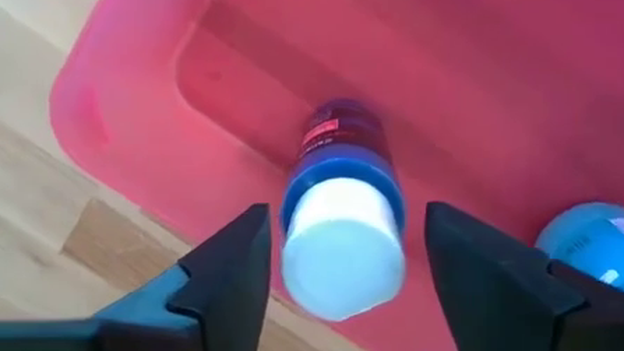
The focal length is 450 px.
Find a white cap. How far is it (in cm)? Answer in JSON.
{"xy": [339, 204], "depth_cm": 9.7}
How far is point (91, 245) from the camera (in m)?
0.219
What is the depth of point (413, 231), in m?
0.207
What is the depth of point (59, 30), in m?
0.189
